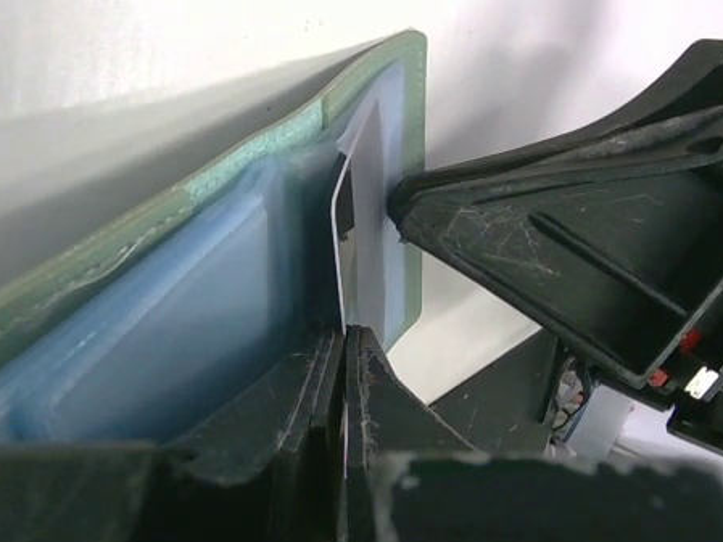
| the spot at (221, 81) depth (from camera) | 12.8 centimeters. |
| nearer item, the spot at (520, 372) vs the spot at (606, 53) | The spot at (606, 53). |
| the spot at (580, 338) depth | 17.5 centimeters. |
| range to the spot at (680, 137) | 16.7 centimeters. |
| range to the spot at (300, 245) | 14.5 centimeters. |
